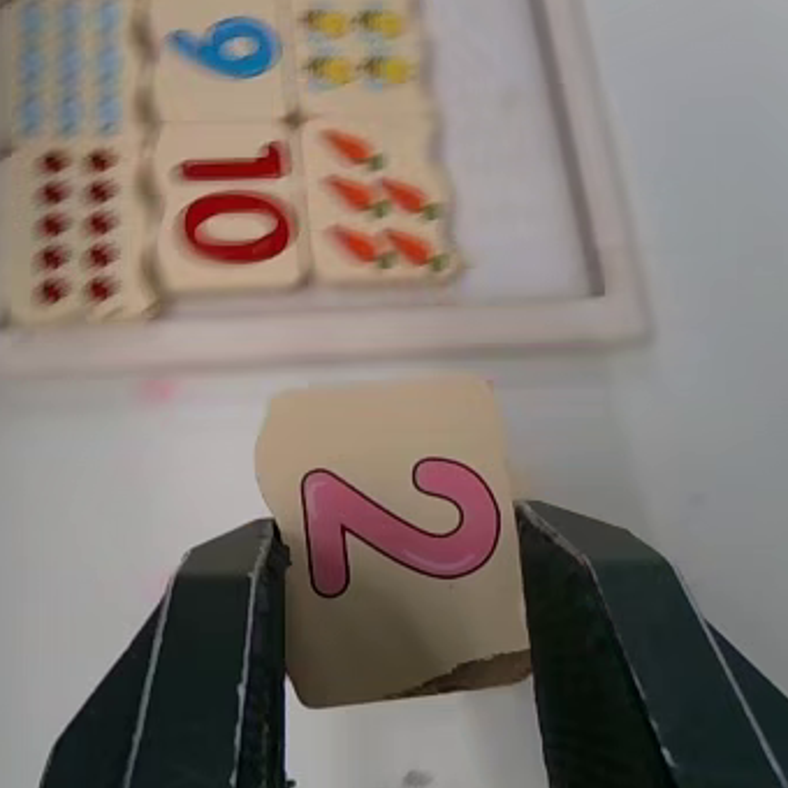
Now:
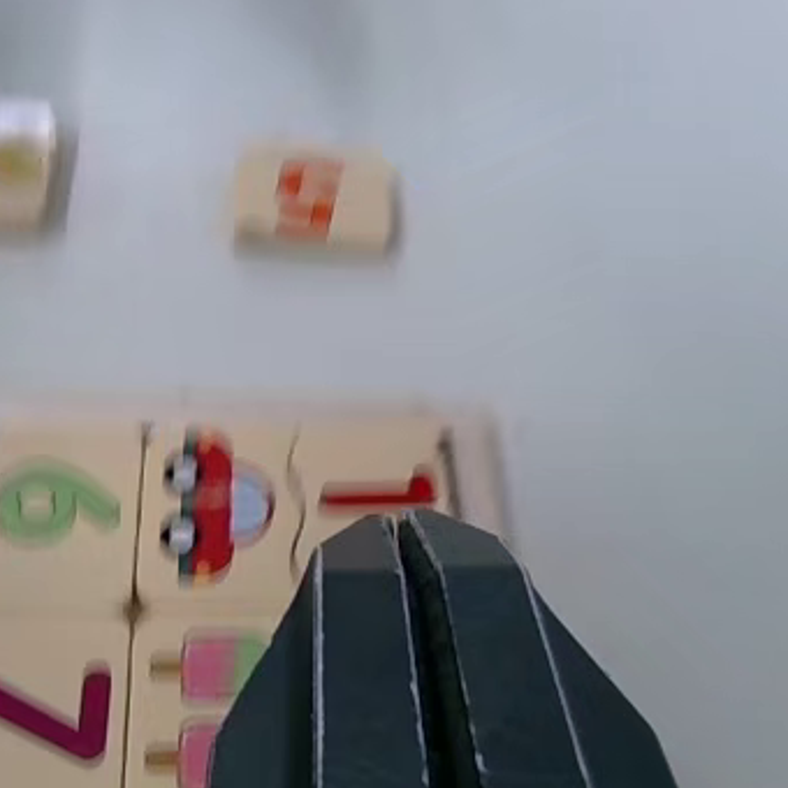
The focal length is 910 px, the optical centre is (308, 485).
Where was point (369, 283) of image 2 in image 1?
out of view
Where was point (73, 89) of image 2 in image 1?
out of view
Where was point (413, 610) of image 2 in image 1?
on the gripper
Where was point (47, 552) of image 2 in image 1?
out of view
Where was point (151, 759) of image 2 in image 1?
out of view
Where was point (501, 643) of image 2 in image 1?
on the gripper
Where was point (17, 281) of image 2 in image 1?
out of view
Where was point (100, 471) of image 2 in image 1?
out of view
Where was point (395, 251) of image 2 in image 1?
out of view
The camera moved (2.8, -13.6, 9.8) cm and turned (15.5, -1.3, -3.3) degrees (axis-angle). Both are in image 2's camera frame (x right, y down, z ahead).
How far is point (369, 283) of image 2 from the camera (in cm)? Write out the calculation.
Same point in image 1: out of view, so can't triangulate
Estimated depth ≈ 19.6 cm
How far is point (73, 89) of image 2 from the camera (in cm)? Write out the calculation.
Same point in image 1: out of view, so can't triangulate
Estimated depth ≈ 22.2 cm
